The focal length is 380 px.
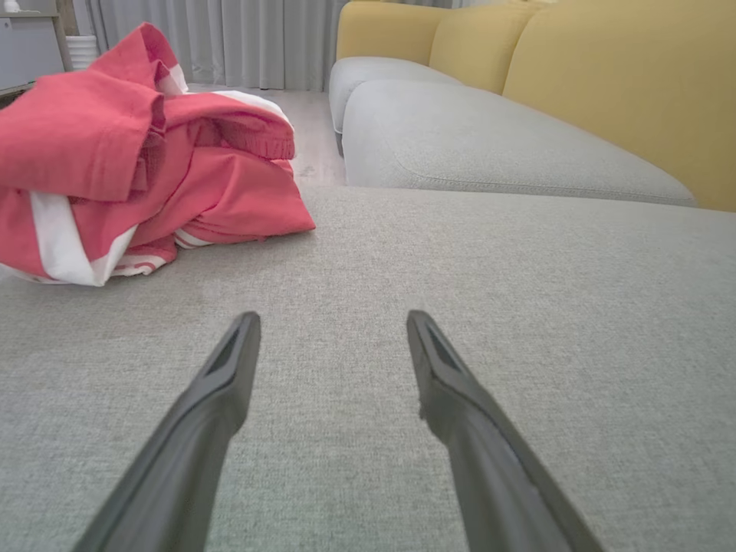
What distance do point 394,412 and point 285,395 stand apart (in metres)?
0.050

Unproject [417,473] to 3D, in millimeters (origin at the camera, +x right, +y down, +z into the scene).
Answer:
(20, 78, 147)

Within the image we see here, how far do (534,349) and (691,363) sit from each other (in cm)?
8.9

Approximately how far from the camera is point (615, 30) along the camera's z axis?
39.17 inches

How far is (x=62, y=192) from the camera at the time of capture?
0.594 feet

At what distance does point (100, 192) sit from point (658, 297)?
349mm

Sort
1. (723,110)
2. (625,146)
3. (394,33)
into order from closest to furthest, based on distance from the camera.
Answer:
(723,110), (625,146), (394,33)

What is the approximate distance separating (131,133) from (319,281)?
13.0 cm

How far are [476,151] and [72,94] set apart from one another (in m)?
0.599

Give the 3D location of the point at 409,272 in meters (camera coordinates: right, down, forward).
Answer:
(0.028, -0.002, 0.256)

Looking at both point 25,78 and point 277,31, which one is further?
point 277,31

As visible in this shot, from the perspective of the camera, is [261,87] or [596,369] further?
[261,87]

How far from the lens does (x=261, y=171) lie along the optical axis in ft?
0.838

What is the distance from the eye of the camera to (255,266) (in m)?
0.245

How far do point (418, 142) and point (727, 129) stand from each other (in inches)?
21.38

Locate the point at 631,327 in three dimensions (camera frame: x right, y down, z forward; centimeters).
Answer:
(15.6, 3.1, 23.2)

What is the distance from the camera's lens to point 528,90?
1365 mm

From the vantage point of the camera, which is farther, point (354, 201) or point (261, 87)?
point (261, 87)

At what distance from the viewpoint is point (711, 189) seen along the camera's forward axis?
0.716m

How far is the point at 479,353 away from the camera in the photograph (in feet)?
0.659

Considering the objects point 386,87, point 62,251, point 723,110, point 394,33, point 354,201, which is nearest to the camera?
point 62,251

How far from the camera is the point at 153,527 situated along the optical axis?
0.050 meters

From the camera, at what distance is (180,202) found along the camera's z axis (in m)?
0.223
